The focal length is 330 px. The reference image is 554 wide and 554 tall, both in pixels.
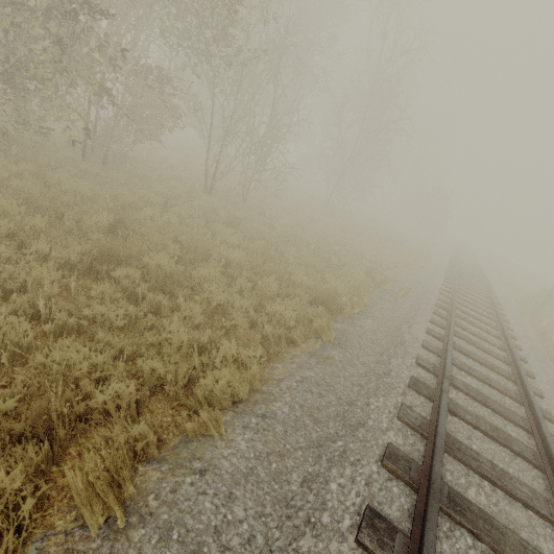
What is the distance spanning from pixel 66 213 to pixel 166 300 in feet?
11.5

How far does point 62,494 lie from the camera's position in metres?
2.69

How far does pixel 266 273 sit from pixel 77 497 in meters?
6.39

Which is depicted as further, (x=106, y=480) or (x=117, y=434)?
(x=117, y=434)

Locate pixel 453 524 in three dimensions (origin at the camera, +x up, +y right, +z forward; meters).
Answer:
(-2.39, 1.70, 3.20)

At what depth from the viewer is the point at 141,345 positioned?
4350 millimetres

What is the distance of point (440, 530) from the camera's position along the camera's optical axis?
3.07 meters

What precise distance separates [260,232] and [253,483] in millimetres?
9387

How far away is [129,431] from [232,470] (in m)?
1.03

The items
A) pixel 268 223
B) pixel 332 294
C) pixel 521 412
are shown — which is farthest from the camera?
pixel 268 223

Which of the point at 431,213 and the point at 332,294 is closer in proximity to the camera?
the point at 332,294

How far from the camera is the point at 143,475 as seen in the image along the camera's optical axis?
2.78 meters

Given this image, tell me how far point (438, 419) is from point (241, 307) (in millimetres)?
3720

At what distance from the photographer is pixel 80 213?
23.8ft

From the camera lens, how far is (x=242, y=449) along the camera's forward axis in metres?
3.21

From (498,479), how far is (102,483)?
4313 millimetres

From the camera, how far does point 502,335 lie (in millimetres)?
9978

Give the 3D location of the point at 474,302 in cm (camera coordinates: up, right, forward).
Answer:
(-101, 773, 1329)

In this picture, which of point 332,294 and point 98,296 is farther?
point 332,294

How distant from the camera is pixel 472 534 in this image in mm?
3161

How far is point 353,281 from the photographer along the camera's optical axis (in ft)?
34.4

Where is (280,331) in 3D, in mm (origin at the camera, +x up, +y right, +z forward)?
(-954, 53, 5798)

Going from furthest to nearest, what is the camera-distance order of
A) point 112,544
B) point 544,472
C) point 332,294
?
1. point 332,294
2. point 544,472
3. point 112,544
